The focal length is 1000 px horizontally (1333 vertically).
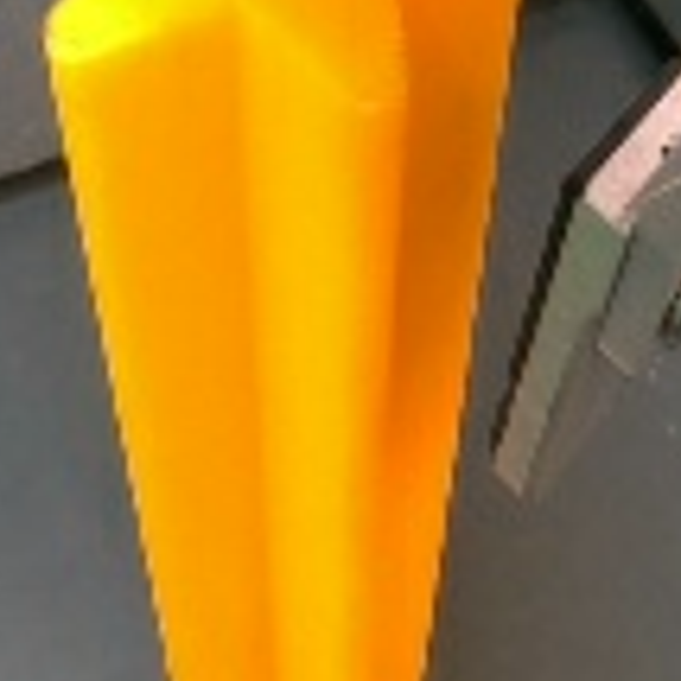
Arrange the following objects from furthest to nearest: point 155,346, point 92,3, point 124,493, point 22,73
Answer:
1. point 22,73
2. point 124,493
3. point 155,346
4. point 92,3

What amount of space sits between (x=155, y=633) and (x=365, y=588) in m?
0.10

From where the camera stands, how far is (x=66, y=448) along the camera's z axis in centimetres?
25.3

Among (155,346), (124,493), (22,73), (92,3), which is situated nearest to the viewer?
(92,3)

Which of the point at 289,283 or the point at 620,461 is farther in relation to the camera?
the point at 620,461

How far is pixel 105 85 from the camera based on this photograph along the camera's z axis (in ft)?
0.32

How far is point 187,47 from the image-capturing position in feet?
0.33

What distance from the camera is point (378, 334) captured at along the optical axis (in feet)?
0.37

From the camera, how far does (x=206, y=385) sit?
131 millimetres

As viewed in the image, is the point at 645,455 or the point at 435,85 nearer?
the point at 435,85

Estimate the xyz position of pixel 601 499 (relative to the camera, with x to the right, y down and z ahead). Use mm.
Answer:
(63, 29, 249)

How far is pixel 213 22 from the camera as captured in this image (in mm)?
100

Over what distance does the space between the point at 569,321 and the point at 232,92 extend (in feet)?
0.14

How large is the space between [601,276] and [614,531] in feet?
0.48

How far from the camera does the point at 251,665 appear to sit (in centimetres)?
18.0

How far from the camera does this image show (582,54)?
1.081 feet

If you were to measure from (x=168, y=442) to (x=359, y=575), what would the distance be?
32mm

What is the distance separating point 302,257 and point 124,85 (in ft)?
0.08

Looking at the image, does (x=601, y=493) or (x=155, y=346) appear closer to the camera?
(x=155, y=346)

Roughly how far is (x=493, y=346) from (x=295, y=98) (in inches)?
7.07

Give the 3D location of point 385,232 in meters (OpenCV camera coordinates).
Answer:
(0.004, -0.008, 0.102)

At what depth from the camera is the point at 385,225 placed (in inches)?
4.00

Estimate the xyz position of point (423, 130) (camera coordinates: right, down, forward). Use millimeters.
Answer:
(10, -19, 121)
